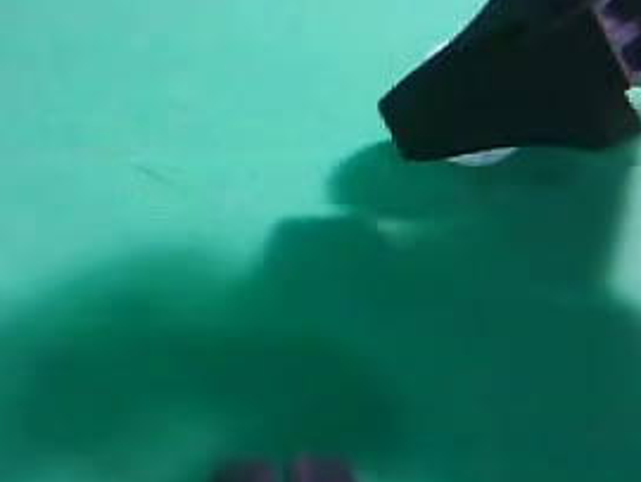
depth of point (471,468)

28.7 centimetres

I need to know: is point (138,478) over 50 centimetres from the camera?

No

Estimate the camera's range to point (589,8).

28.4 centimetres

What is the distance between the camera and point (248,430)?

29.0 centimetres

